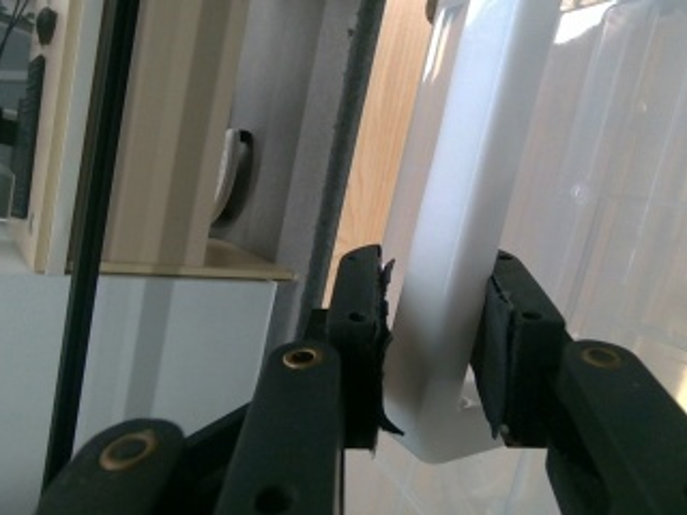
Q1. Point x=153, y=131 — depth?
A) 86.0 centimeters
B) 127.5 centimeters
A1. B

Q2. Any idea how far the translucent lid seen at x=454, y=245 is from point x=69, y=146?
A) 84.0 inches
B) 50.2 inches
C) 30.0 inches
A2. B

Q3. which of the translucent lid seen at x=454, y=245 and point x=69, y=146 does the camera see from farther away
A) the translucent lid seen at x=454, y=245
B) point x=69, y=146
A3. B

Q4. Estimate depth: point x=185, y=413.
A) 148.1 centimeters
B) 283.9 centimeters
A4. A

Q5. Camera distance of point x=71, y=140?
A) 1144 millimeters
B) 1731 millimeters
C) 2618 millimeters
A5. A

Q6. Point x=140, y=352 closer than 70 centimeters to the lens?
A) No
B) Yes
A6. A

